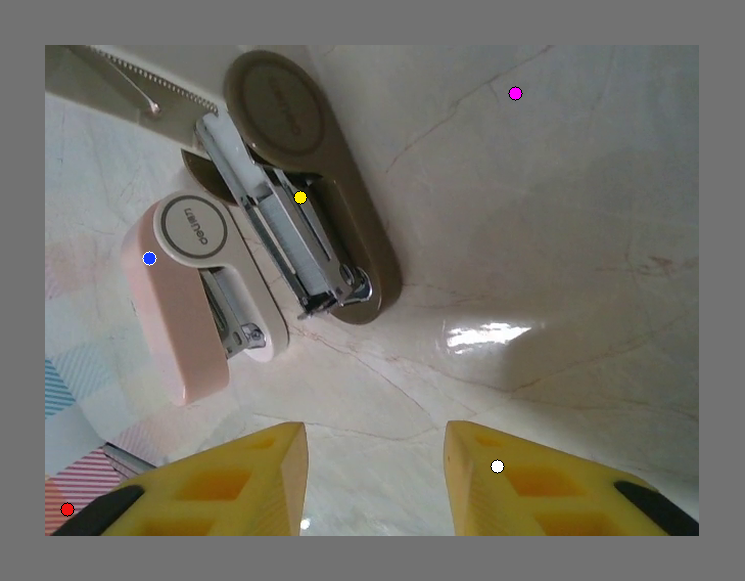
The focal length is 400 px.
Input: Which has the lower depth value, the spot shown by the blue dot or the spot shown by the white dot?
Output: the spot shown by the white dot
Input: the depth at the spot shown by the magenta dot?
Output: 69 mm
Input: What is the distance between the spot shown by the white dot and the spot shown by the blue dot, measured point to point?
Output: 109 mm
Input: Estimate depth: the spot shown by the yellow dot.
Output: 89 mm
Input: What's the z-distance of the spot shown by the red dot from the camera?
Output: 656 mm
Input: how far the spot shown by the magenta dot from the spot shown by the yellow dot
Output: 47 mm
